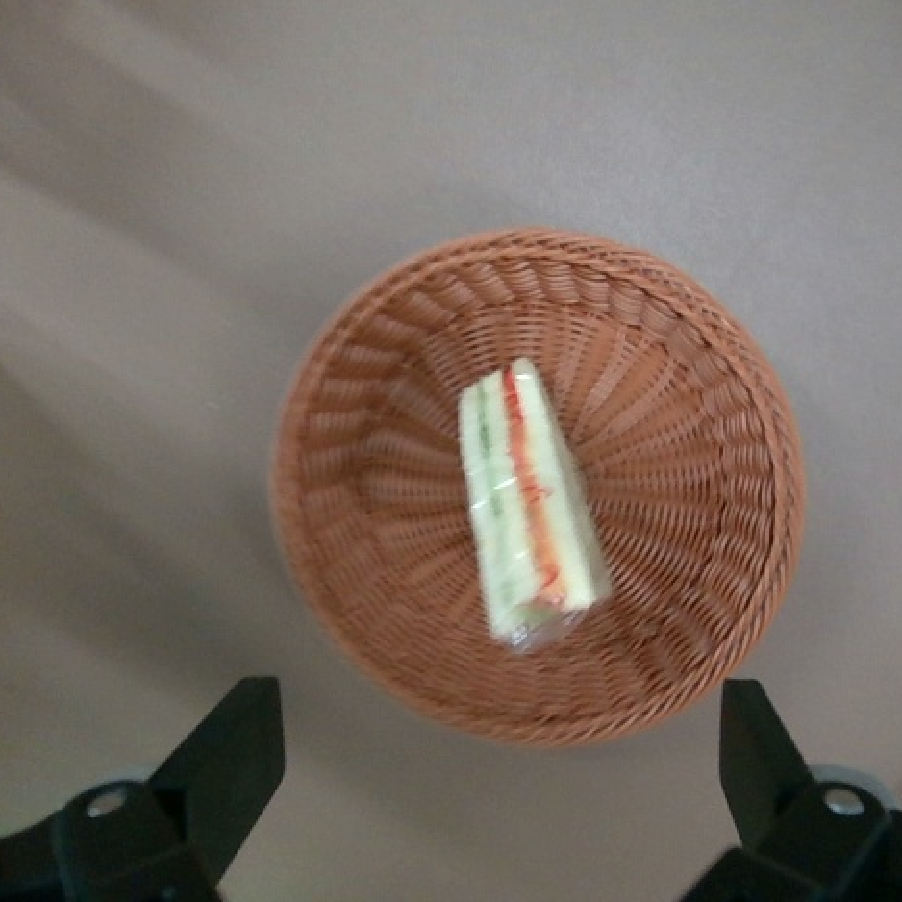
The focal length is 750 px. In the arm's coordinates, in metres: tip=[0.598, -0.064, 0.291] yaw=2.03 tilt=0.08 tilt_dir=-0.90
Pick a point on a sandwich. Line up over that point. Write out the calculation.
Sandwich: pixel (524, 504)
Going straight down, the gripper lands at: (578, 454)
Error right in the image ≈ -0.023 m
Error up in the image ≈ -0.012 m
Image right, in the arm's axes = (cos(yaw), sin(yaw)) = (cos(2.03), sin(2.03)) = (-0.443, 0.896)
Image up, in the arm's axes = (-sin(yaw), cos(yaw)) = (-0.896, -0.443)
Move = error right · image right + error up · image up = -0.023 · (-0.443, 0.896) + (-0.012) · (-0.896, -0.443) = (0.021, -0.015) m
Target = tip + move = (0.598, -0.064) + (0.021, -0.015) = (0.619, -0.079) m
Length of the move = √(0.021² + (-0.015)²) = 0.026 m
Lined up before moving (within 0.02 m)? 0.026 ≥ 0.02, so no
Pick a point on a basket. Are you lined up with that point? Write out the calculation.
Basket: pixel (712, 364)
Going straight down, the gripper lands at: (578, 454)
Error right in the image ≈ 0.074 m
Error up in the image ≈ 0.053 m
Image right, in the arm's axes = (cos(yaw), sin(yaw)) = (cos(2.03), sin(2.03)) = (-0.443, 0.896)
Image up, in the arm's axes = (-sin(yaw), cos(yaw)) = (-0.896, -0.443)
Move = error right · image right + error up · image up = 0.074 · (-0.443, 0.896) + 0.053 · (-0.896, -0.443) = (-0.080, 0.043) m
Target = tip + move = (0.598, -0.064) + (-0.080, 0.043) = (0.518, -0.021) m
Length of the move = √((-0.080)² + 0.043²) = 0.091 m
Lined up (within 0.02 m)? 0.091 ≥ 0.02, so no
